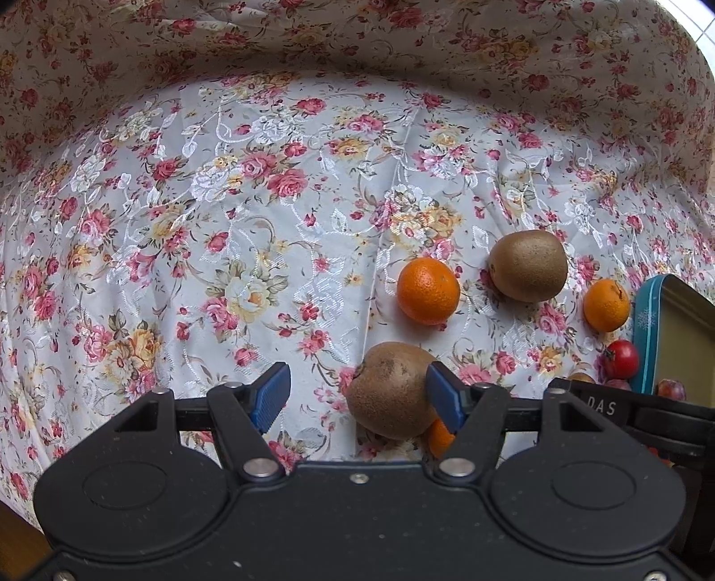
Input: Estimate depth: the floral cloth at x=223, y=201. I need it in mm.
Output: 221 millimetres.
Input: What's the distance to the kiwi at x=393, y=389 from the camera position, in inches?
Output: Estimated at 6.2 inches.
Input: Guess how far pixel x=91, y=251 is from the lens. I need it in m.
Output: It's 0.196 metres away.
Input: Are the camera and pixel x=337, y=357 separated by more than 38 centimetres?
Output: no
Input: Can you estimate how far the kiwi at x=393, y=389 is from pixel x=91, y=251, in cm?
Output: Roughly 24.2 centimetres.
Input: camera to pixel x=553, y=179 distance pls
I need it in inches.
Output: Depth: 10.7 inches.
